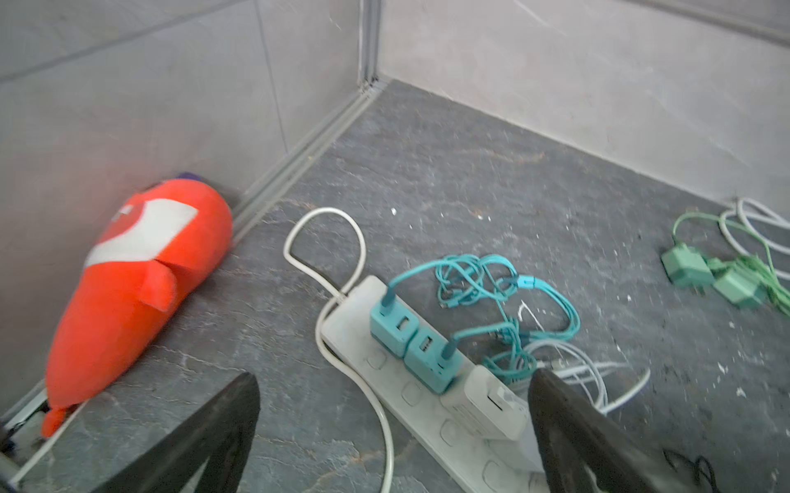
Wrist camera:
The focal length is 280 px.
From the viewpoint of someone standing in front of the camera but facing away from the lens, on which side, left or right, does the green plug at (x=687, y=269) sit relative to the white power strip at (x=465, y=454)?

right

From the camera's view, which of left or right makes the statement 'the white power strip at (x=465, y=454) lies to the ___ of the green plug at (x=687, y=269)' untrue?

right

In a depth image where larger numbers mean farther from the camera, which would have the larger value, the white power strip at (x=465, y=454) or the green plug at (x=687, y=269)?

the green plug

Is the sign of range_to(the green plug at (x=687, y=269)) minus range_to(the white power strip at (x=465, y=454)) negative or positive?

positive

